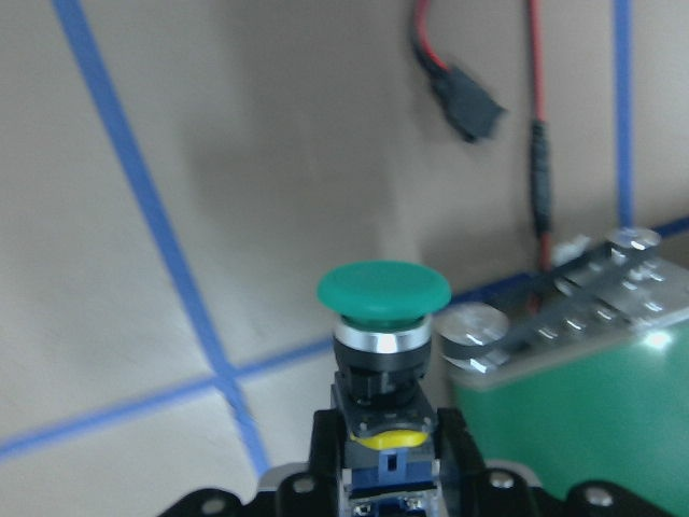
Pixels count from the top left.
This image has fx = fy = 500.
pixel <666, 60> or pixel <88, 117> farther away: pixel <666, 60>
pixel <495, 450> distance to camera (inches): 9.0
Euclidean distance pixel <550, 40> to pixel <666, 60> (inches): 2.7
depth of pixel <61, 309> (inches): 9.3
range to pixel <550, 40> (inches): 9.4
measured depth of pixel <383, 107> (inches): 9.2
